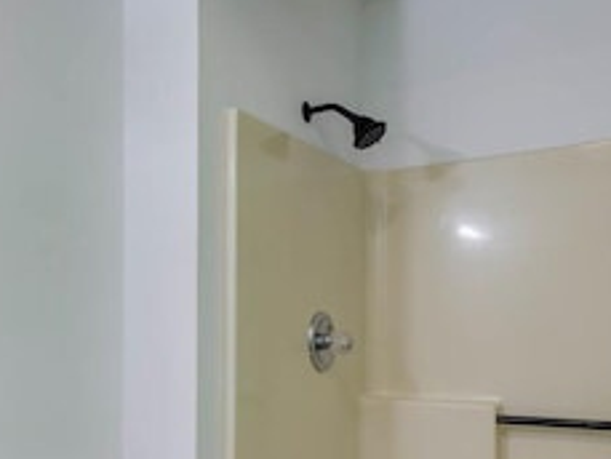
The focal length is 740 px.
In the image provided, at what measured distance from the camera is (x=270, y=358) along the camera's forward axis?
192 centimetres

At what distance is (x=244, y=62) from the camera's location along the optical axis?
1.95 meters

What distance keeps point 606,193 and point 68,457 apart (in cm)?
166

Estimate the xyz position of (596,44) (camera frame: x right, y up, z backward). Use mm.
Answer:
(764, 489, -2431)

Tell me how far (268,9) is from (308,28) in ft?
0.77

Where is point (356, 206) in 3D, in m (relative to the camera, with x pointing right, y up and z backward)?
(0.13, 0.06, -2.51)

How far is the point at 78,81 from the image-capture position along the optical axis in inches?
67.2

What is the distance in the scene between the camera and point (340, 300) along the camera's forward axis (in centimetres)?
235

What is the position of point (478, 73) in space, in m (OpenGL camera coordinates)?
(0.48, 0.45, -2.54)

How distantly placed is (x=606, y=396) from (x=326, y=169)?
100 cm

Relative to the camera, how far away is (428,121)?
2.57 metres

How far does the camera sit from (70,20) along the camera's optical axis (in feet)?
5.60

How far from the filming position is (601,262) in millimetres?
2318

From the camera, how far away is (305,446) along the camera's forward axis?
6.80ft

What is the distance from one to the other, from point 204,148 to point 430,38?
1.12 metres

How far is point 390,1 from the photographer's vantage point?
269cm

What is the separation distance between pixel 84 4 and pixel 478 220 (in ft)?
4.42
